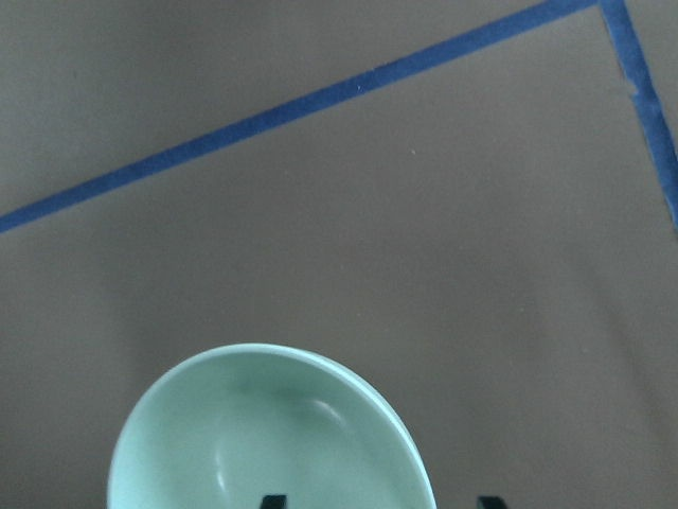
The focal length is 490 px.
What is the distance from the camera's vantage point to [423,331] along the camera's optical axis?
0.748 feet

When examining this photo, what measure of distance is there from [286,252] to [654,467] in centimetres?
18.6

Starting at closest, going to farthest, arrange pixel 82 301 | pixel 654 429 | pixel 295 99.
pixel 654 429 < pixel 295 99 < pixel 82 301

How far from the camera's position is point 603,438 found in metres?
0.21

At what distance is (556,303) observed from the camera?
0.702ft

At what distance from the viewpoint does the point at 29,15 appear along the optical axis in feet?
0.95

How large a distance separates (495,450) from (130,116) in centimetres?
25.2

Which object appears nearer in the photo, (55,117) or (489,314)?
(489,314)

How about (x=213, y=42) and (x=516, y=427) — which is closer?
(x=516, y=427)

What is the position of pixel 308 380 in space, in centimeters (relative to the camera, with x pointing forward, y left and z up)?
(22.3, 1.4, -5.8)

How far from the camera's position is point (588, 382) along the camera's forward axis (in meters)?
0.21

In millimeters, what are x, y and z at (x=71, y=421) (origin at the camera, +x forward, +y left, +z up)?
(275, 151, -95)

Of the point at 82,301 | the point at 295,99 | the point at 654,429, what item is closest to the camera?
the point at 654,429

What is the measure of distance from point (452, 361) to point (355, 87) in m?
0.14

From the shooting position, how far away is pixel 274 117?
9.79 inches

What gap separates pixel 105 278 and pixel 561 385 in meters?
0.24

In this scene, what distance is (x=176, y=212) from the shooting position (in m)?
0.26

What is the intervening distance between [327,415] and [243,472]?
50mm

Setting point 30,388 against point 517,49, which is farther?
point 30,388

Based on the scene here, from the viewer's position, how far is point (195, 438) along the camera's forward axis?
225 mm

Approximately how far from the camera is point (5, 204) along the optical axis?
0.950 ft

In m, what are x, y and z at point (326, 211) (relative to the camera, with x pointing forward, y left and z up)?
(0.241, 0.007, 0.020)

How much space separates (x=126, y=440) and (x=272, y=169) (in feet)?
0.46
